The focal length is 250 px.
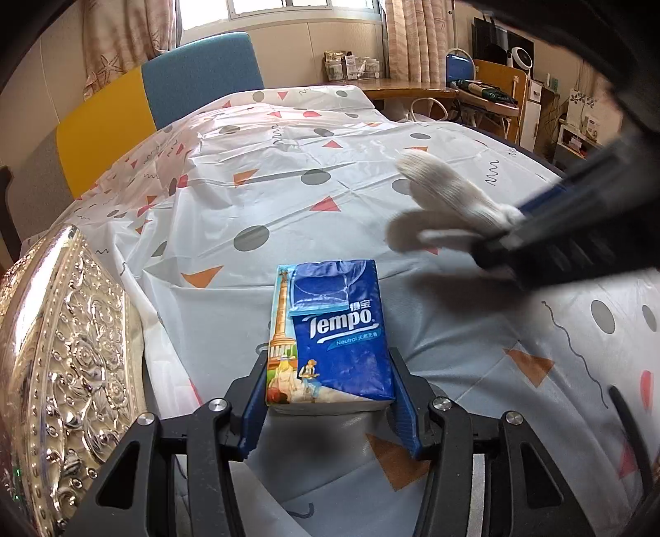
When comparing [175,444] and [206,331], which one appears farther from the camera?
[206,331]

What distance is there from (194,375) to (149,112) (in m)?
0.847

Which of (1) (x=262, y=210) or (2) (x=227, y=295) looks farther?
(1) (x=262, y=210)

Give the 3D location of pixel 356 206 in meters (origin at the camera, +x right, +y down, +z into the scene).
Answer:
(0.024, -0.070, 0.208)

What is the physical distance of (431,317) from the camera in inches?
5.20

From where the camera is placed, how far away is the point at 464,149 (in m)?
0.281

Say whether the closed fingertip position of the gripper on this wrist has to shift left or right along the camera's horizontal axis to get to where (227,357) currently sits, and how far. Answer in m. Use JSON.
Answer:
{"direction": "left", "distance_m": 0.056}

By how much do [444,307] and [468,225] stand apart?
0.050m

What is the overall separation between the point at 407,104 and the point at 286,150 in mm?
698

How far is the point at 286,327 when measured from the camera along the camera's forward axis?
109 mm

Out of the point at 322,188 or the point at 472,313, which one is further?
the point at 322,188

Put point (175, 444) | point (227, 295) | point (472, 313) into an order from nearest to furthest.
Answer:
point (175, 444) < point (472, 313) < point (227, 295)

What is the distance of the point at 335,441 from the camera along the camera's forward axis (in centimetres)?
9.7

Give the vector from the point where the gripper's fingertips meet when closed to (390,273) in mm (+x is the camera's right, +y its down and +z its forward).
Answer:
(40, -44, 26)

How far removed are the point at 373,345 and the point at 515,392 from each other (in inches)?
3.20

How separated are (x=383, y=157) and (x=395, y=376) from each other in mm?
262

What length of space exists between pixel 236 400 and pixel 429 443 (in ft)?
0.214

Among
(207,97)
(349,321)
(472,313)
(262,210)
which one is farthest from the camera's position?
(207,97)

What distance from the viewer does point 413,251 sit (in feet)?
0.542

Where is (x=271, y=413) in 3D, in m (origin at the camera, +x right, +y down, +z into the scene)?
(-0.027, 0.059, 0.108)

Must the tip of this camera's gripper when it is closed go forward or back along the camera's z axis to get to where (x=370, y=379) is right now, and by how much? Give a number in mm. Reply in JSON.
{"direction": "back", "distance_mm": 37}

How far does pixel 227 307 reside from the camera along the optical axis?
0.505 ft

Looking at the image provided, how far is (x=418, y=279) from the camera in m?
0.150

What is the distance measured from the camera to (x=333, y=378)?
0.309 feet

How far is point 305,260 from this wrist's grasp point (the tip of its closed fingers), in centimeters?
7.1

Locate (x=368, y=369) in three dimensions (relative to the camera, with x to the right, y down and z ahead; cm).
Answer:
(1.6, 3.2, 9.6)

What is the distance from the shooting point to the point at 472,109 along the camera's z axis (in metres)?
1.013
